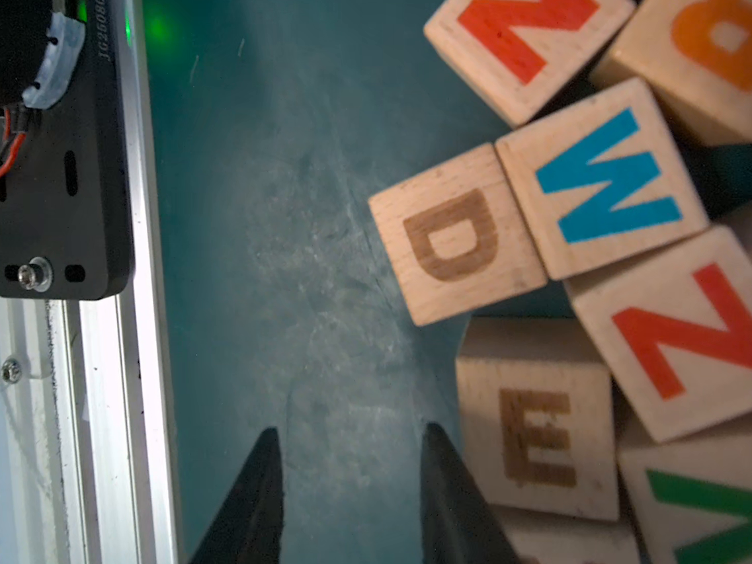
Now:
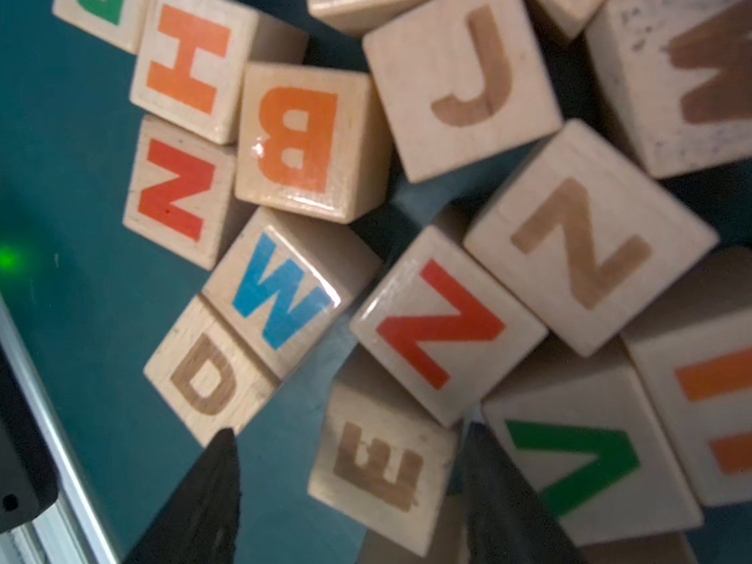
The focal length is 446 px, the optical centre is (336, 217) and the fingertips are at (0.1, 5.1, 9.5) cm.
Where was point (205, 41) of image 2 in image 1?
out of view
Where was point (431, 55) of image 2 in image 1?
out of view
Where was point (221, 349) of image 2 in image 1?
[493, 215]
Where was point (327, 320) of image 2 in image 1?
[665, 236]
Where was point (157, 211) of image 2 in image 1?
[485, 29]
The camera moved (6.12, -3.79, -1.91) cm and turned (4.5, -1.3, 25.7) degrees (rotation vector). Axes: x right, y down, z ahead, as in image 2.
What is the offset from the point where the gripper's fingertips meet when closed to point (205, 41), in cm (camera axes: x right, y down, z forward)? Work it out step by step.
Same point in image 1: out of view, so can't triangulate
Estimated depth ≈ 10.3 cm
Right of the camera ≈ -3.0 cm
Down from the camera ≈ -3.8 cm
From the fingertips = (right, down, depth) − fingertips = (-3.0, -3.8, 10.3) − (0.1, 5.1, 9.5) = (-3.1, -8.9, 0.8) cm
Would closing now pinch that exact spot? no
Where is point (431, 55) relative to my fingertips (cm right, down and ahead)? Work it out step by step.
Same point in image 1: out of view, so can't triangulate
Estimated depth ≈ 8.6 cm
Right of the camera ≈ 1.8 cm
Down from the camera ≈ -2.9 cm
From the fingertips = (right, down, depth) − fingertips = (1.8, -2.9, 8.6) − (0.1, 5.1, 9.5) = (1.7, -8.0, -0.9) cm
Would closing now pinch that exact spot? no
